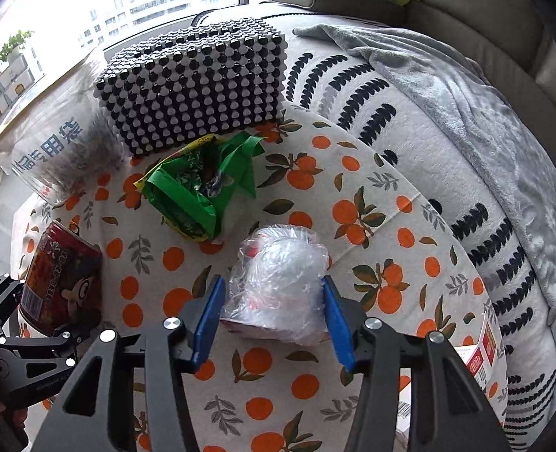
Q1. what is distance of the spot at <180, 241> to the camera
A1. approximately 0.177 metres

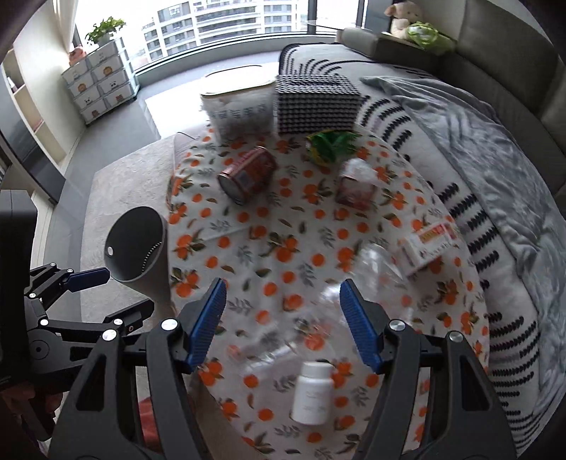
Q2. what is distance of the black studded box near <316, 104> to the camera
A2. approximately 0.403 metres

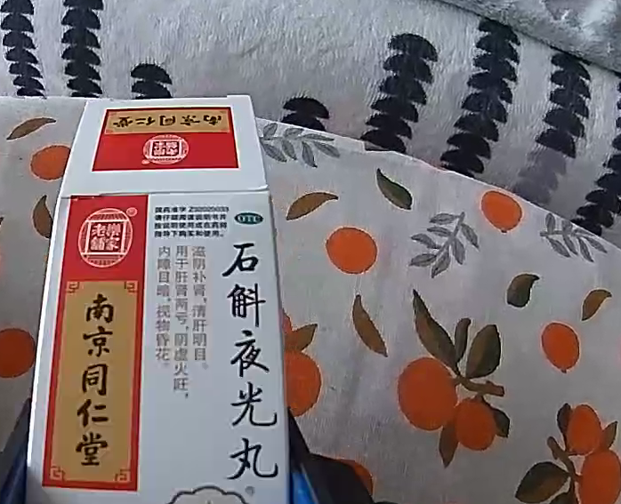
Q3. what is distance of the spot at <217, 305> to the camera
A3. approximately 0.105 metres

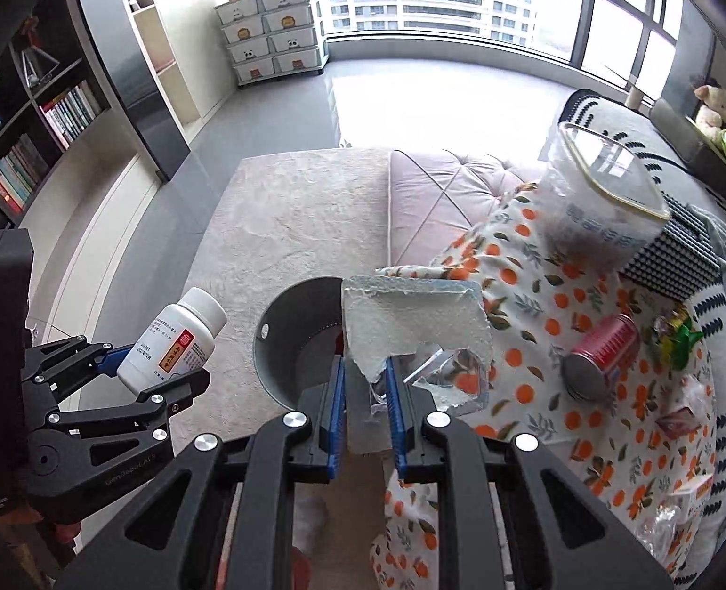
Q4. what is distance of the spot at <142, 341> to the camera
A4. approximately 0.137 metres

